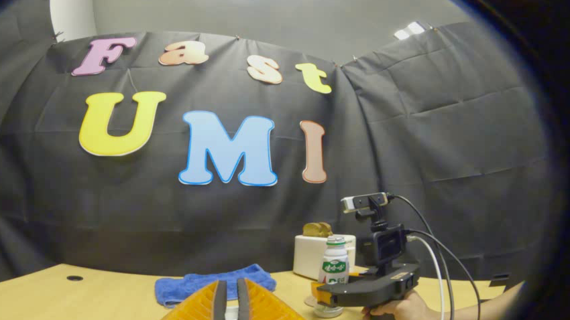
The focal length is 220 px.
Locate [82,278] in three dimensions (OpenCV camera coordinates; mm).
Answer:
(-625, 420, 347)

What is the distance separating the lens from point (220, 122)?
2.701ft

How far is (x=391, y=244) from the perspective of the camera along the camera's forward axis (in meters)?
0.299

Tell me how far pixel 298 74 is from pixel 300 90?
0.139m

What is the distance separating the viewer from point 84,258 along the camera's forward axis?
43.4 cm

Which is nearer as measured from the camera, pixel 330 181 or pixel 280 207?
pixel 280 207

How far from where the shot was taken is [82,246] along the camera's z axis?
1.456 ft

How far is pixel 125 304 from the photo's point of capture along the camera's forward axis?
0.963ft

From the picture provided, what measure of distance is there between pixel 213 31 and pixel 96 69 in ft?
2.413

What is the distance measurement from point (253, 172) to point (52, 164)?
2.668ft

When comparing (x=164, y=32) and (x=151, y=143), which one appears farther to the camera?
(x=164, y=32)

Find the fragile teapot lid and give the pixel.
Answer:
(231, 318)

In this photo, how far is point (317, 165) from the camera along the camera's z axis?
3.207ft

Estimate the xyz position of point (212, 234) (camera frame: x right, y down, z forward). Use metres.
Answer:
(-0.245, 0.295, 0.683)

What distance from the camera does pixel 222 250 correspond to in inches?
26.87

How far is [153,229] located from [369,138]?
3.620ft

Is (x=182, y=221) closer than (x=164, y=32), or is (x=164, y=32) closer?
(x=182, y=221)

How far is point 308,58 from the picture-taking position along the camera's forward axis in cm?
125.9
